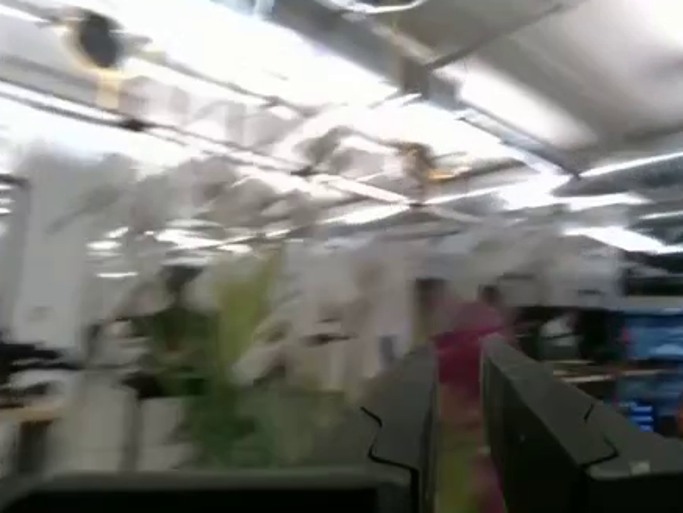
Prompt: How distant is the surface at <557, 505> from the surface at <121, 455>? Use a full sentence.
Response: The direct distance between the surface at <121, 455> and the surface at <557, 505> works out to 3.22 meters.

Prompt: How distant is the surface at <650, 443> from the surface at <153, 388>? Use a full sentence.
Response: The direct distance between the surface at <153, 388> and the surface at <650, 443> works out to 2.98 meters.

Prompt: How distant is the surface at <27, 385> from the surface at <50, 430>? Use a full sentence.
Response: The direct distance between the surface at <50, 430> and the surface at <27, 385> works out to 0.33 meters.

Prompt: When you look at this picture and think about how far things are from the camera, which would you say is nearer, the surface at <557, 505> or the surface at <121, 455>? Use a full sentence.
Response: In this photo, of the surface at <557, 505> and the surface at <121, 455>, the one closer to the camera is the surface at <557, 505>.

Prompt: distance from camera to the surface at <650, 443>? Use a full sentence.
Response: By my estimate, the surface at <650, 443> is 0.06 meters from the camera.

Prompt: Tell me if the surface at <27, 385> is nearer to the camera than 4 meters. Reply YES or NO.
Response: YES

